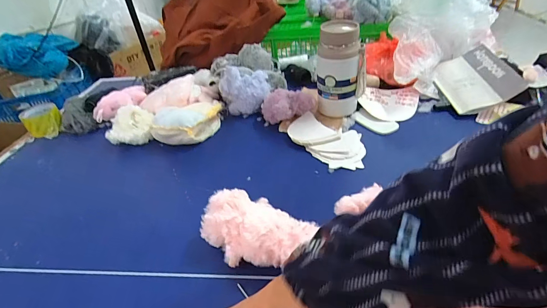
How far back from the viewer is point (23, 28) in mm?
1952

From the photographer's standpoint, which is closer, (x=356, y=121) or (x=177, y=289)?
(x=177, y=289)

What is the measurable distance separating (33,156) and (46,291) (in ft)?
1.408

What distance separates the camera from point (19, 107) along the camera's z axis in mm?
1534

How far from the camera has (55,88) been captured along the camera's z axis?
5.325ft

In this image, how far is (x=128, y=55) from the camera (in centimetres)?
208.6

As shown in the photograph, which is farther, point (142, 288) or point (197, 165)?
point (197, 165)

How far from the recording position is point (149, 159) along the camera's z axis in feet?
2.228

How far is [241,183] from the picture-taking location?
597 millimetres

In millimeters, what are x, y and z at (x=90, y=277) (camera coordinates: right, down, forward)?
(-279, 188, 463)

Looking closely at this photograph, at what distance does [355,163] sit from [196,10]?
0.697m

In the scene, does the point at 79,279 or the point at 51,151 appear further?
the point at 51,151

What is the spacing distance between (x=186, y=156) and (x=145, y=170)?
8.9 centimetres

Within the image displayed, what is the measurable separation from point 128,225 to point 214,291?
21.3 cm

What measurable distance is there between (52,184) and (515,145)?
2.537 feet

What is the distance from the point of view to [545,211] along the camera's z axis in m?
0.190

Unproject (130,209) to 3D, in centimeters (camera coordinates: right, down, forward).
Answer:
(-26.4, 10.3, 55.8)

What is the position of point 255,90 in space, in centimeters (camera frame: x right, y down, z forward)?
(-4.4, -15.9, 76.0)

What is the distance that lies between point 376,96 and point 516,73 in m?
0.292

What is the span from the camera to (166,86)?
2.689 ft

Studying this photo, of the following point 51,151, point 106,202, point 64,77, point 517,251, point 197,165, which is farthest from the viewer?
point 64,77

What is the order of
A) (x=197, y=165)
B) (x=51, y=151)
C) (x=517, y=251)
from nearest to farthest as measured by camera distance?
(x=517, y=251), (x=197, y=165), (x=51, y=151)

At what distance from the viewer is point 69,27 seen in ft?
6.946
